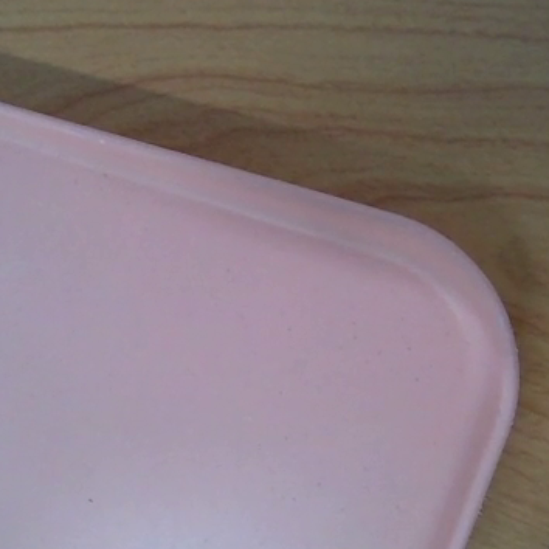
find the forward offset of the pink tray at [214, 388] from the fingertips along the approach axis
~2.3 inches

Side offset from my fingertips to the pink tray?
left 0.5 inches

